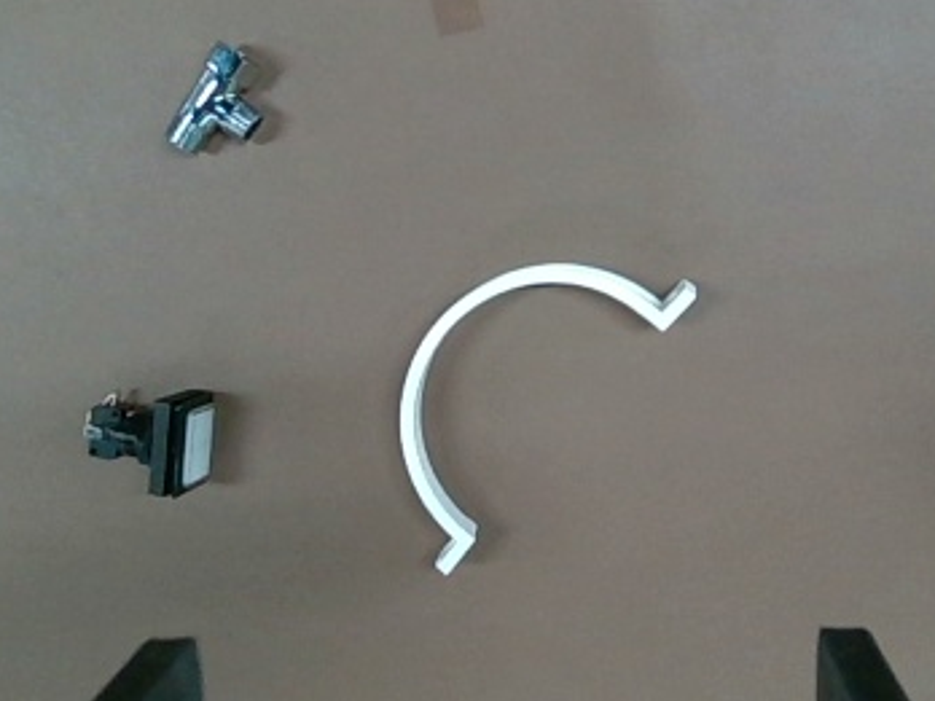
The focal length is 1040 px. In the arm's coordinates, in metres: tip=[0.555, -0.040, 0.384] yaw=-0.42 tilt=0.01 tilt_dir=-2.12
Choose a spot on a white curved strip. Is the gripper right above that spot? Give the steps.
White curved strip: at (664, 310)
Spot straight below the gripper: (563, 307)
Gap right in the image ≈ 0.052 m
Gap up in the image ≈ 0.000 m
Image right, in the arm's axes = (cos(yaw), sin(yaw)) = (cos(-0.42), sin(-0.42)) = (0.913, -0.408)
Image up, in the arm's axes = (-sin(yaw), cos(yaw)) = (0.408, 0.913)
Move = gap right × image right + gap up × image up = 0.052 × (0.913, -0.408) + 0.000 × (0.408, 0.913) = (0.047, -0.021) m
Target = tip + move = (0.555, -0.040) + (0.047, -0.021) = (0.602, -0.061) m
Length of the move = √(0.047² + (-0.021)²) = 0.051 m
Lined up (within 0.02 m)? 0.051 ≥ 0.02, so no
